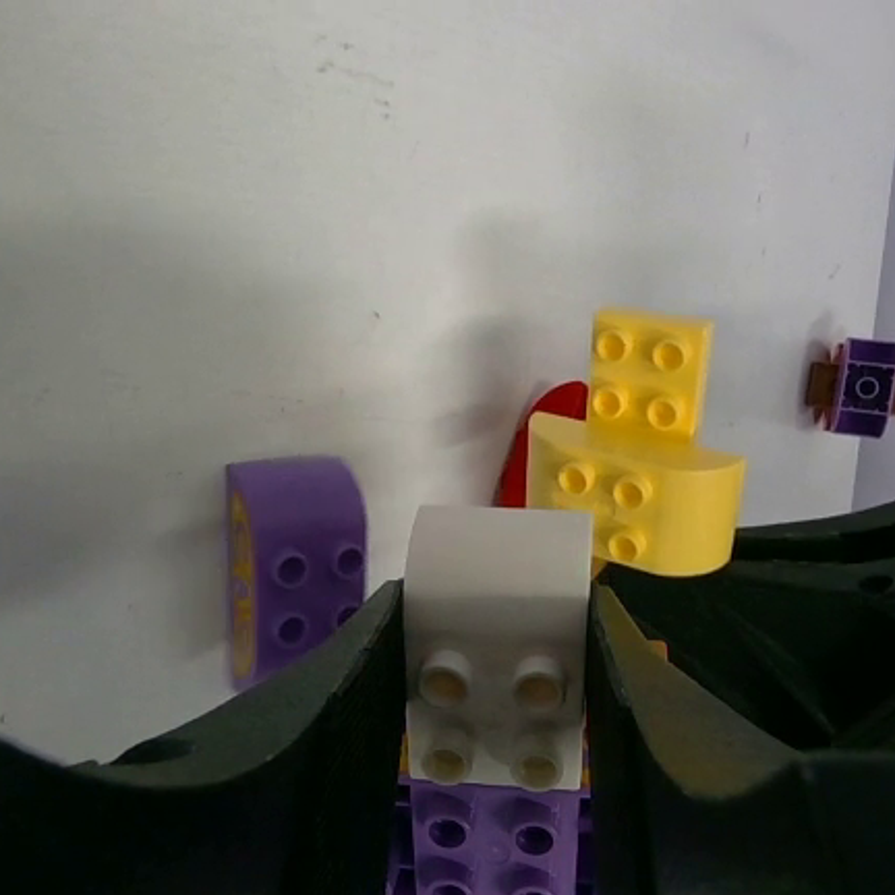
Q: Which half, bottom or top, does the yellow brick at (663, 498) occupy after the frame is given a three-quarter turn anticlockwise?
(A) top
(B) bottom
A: B
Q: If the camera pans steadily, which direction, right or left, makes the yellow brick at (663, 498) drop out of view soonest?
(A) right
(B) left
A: B
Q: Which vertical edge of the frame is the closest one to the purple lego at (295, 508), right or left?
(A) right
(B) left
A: B
